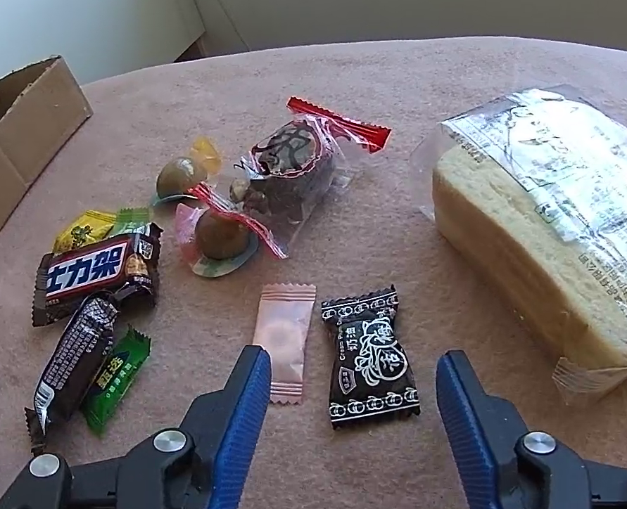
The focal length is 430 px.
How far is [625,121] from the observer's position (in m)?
0.177

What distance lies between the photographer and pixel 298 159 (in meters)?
0.180

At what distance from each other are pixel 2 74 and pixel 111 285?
0.443m

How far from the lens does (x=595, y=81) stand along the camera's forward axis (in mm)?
200

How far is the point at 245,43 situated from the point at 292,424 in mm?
737

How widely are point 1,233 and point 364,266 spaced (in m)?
0.278

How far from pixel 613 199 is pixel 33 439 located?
0.767 ft

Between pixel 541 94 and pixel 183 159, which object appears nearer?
pixel 541 94

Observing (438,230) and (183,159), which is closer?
(438,230)

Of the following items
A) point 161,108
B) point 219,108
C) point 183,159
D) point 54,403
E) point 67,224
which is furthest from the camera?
point 161,108

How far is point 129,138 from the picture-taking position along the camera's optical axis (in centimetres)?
28.8

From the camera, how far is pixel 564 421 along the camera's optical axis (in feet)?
0.364

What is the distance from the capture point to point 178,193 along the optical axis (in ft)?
0.718

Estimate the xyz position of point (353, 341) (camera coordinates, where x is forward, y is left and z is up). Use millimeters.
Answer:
(143, -13, -29)

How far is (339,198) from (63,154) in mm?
254

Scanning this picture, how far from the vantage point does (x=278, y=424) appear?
138mm

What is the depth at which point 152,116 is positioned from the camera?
0.969 ft

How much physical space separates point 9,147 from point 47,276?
15.3 cm

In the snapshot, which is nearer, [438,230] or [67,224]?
[438,230]

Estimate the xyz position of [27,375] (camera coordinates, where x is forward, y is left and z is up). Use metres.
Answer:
(0.177, 0.145, -0.060)

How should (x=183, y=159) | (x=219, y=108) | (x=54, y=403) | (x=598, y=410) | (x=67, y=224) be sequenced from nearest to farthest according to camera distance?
(x=598, y=410)
(x=54, y=403)
(x=183, y=159)
(x=67, y=224)
(x=219, y=108)

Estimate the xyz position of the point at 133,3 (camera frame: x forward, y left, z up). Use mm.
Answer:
(573, 300, 402)

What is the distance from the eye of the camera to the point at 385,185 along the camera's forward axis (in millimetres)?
194
